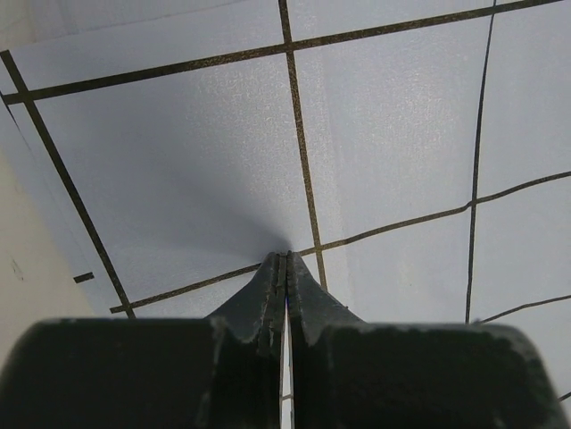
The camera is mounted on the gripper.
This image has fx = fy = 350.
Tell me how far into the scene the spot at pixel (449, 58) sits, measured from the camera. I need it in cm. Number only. 14.6
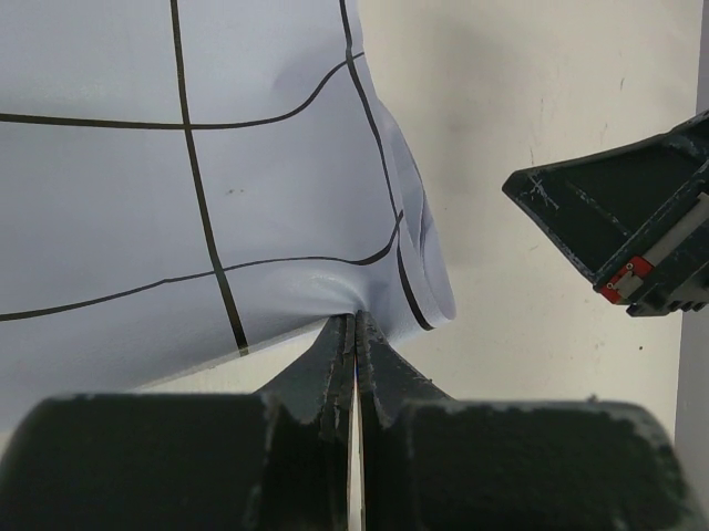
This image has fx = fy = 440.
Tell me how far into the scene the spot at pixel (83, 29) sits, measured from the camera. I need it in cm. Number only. 16.5
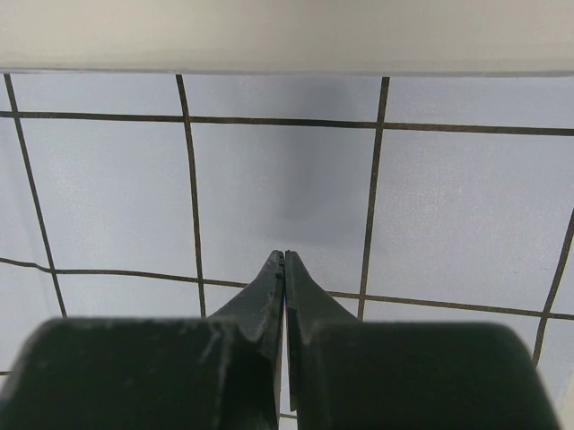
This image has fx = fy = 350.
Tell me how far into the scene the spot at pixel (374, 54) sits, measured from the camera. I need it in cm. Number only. 13.7
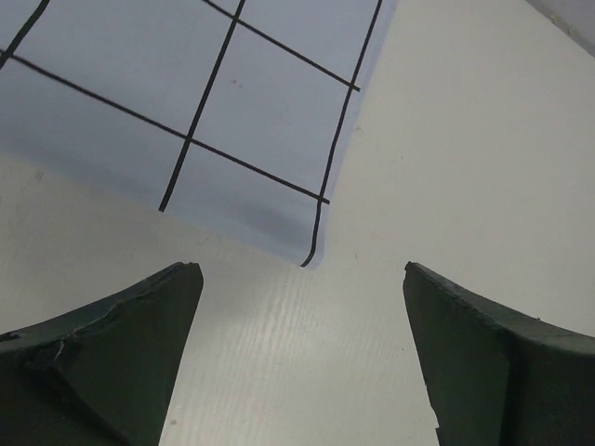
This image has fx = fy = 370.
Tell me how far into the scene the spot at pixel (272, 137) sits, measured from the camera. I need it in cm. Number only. 21.7
